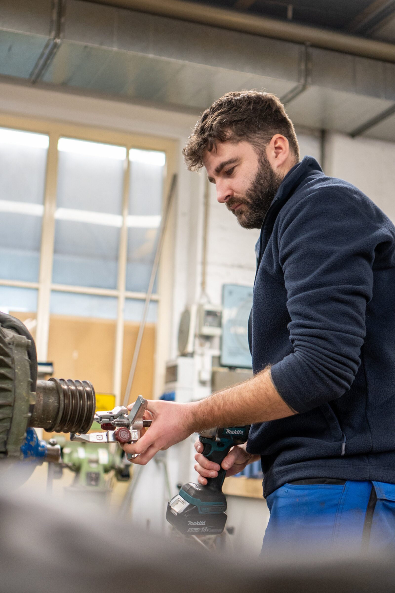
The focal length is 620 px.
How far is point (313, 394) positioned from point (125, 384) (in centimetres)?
371

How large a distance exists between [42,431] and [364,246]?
12.0ft

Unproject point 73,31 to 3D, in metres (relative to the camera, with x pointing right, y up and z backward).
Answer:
(-0.74, 1.59, -3.69)

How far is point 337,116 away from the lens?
4605 mm

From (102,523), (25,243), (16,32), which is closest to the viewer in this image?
(102,523)

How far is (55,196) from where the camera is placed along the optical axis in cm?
454

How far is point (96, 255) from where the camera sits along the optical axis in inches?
181

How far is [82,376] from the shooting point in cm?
450

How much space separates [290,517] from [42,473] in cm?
318

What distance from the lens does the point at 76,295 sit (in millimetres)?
4531

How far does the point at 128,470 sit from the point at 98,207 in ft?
6.62

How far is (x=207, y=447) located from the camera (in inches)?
49.6

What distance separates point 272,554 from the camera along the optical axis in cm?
22

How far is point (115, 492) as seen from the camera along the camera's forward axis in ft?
13.3

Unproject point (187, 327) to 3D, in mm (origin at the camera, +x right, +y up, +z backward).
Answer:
(-73, -218, -4305)

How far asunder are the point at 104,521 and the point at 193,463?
4.10 m

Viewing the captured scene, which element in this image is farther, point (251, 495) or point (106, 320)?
point (106, 320)

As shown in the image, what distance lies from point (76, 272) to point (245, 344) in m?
1.35

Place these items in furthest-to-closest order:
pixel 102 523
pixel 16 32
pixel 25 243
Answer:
pixel 25 243, pixel 16 32, pixel 102 523

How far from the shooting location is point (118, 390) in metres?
4.53

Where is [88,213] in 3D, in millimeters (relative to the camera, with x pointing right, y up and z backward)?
(-819, 625, -4621)

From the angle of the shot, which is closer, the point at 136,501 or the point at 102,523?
the point at 102,523
